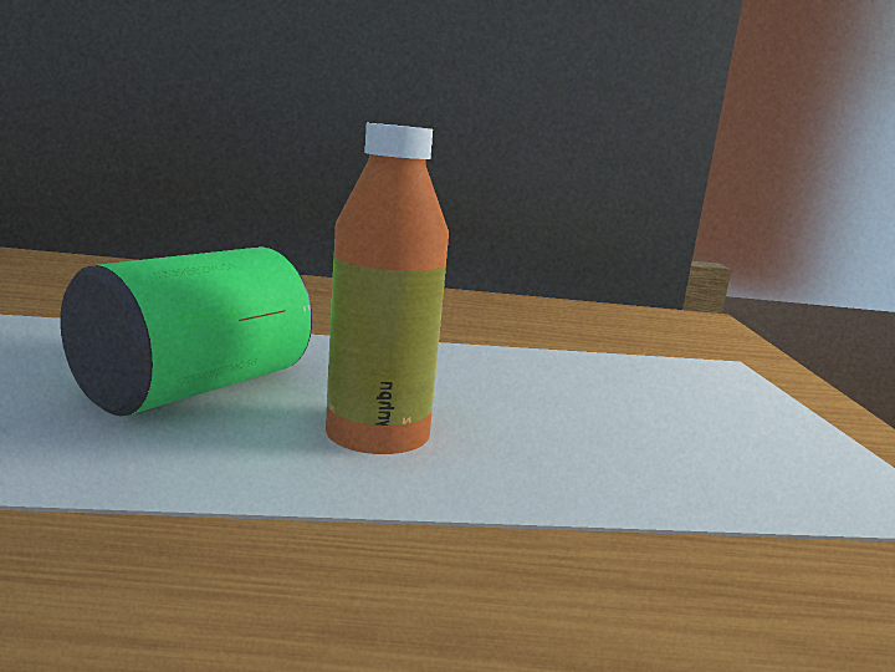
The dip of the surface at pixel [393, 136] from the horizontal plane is 90 deg.
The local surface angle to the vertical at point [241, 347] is 7 deg.
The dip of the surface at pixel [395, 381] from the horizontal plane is 90 deg.
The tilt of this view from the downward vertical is 73 deg.
